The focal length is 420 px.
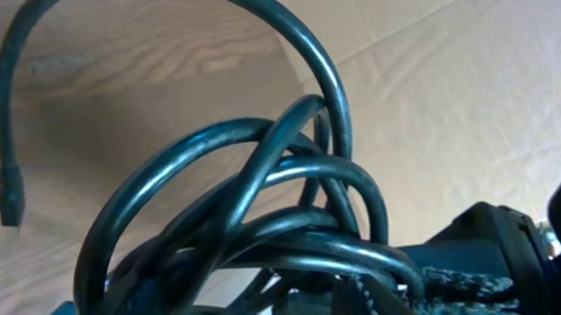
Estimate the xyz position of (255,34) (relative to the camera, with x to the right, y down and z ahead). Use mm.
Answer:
(-50, -242, 823)

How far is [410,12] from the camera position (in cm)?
77.8

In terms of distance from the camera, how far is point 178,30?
0.64 metres

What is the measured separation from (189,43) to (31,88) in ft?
0.92

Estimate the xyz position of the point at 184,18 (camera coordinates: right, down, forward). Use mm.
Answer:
(-155, -224, 665)

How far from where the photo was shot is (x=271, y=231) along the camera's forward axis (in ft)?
0.36

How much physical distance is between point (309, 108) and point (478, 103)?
0.74 m

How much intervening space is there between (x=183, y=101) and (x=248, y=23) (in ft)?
0.95

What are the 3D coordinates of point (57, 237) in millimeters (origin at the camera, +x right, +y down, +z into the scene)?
(-217, 78, 395)

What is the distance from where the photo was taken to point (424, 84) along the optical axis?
800 millimetres

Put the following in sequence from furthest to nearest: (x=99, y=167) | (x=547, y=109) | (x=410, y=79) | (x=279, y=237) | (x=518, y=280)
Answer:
(x=410, y=79) > (x=547, y=109) > (x=99, y=167) > (x=518, y=280) > (x=279, y=237)

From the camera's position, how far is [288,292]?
0.14 meters

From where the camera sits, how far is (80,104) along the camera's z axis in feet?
1.52

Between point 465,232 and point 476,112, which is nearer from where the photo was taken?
point 465,232

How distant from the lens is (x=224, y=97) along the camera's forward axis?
67.7cm

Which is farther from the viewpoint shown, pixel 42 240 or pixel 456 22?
pixel 456 22

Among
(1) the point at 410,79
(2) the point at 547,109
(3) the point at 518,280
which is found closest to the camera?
(3) the point at 518,280

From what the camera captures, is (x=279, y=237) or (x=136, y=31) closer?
(x=279, y=237)

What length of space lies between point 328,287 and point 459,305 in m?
0.04

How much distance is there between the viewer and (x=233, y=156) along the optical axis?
0.65m

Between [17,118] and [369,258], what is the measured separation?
1.324 ft

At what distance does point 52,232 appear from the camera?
15.47 inches

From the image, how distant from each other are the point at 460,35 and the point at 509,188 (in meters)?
0.29
